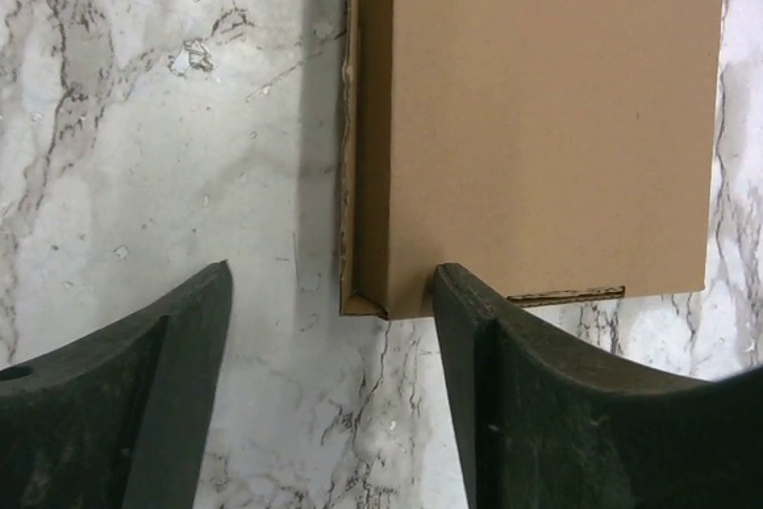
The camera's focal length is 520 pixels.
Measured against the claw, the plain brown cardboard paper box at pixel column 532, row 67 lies right.
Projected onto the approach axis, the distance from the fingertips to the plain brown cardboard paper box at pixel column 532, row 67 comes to 2 inches.
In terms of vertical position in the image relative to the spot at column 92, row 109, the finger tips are further down.
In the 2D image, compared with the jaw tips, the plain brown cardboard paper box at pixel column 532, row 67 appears higher.
